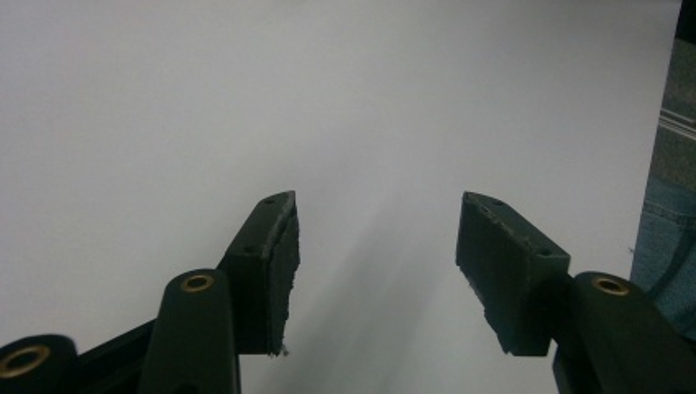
Query: Need to know how much deeper the spot at pixel (588, 30) is than the spot at pixel (293, 242). No need to be exact. Don't use digits.
Result: twenty centimetres
Query: Need to know how much deeper the spot at pixel (483, 25) is than the spot at pixel (450, 97). No need to be exact. Don't use digits.
Result: five centimetres
Query: Need to know how much deeper the spot at pixel (222, 169) is than the spot at pixel (87, 274). No need to be exact. Don't use digits.
Result: three centimetres
